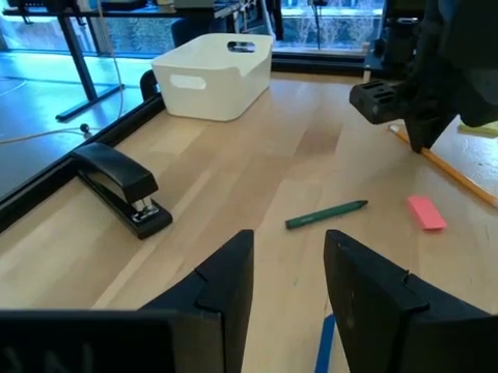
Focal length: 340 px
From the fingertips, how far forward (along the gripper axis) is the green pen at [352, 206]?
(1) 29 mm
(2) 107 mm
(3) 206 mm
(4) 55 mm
(3) 206 mm

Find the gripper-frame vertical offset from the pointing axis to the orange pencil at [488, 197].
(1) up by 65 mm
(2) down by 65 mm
(2) down by 65 mm

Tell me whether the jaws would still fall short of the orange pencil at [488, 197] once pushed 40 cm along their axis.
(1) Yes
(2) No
(2) No

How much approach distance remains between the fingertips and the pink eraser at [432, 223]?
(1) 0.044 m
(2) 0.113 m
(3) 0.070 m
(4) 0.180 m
(4) 0.180 m

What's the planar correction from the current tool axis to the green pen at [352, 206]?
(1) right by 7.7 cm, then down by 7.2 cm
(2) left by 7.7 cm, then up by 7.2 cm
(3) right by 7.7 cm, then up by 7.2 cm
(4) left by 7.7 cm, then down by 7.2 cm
(1) right by 7.7 cm, then down by 7.2 cm

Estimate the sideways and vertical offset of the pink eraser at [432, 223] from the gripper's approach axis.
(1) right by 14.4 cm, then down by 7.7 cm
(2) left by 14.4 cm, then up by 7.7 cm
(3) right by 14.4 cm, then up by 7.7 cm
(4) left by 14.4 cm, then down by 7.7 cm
(1) right by 14.4 cm, then down by 7.7 cm

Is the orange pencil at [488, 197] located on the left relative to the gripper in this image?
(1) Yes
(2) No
(2) No

